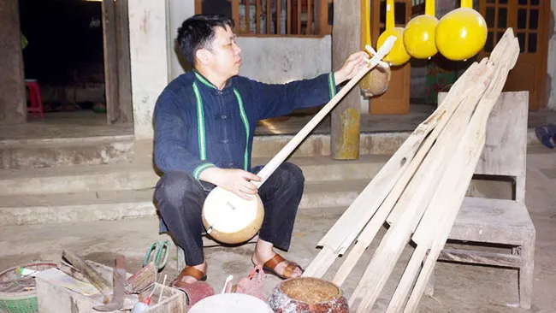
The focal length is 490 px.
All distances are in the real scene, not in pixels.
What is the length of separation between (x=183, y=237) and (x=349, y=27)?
8.81ft

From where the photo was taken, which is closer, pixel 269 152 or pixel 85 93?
pixel 269 152

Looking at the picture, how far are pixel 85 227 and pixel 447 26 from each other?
290 centimetres

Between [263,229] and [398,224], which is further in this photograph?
[263,229]

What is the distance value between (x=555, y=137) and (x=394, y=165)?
3412 mm

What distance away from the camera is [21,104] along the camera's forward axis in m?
6.62

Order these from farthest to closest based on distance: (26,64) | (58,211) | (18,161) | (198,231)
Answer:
(26,64) → (18,161) → (58,211) → (198,231)

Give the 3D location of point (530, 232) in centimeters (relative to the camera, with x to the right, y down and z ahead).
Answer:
(114, 34, 221)

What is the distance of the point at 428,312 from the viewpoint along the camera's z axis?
2285 mm

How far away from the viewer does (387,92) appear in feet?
25.8

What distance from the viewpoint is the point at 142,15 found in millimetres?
4555

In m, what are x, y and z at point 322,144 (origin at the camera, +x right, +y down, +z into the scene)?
(0.46, -0.12, 5.04)

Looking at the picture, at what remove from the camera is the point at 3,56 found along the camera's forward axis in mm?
6500

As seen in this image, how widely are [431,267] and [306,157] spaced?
9.52 feet

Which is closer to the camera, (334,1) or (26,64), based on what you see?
(334,1)

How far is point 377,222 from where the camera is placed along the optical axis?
7.52ft

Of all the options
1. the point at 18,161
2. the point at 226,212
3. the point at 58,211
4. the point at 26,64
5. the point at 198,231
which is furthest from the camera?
the point at 26,64

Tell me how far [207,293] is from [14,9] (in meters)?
5.96

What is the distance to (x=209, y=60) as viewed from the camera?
8.25 feet

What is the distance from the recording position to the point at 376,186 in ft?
8.31

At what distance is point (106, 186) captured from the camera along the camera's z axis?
4.25 meters

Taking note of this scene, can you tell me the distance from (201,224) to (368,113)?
5.89 metres

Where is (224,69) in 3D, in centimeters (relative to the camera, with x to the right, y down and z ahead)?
(-27, -44, 251)
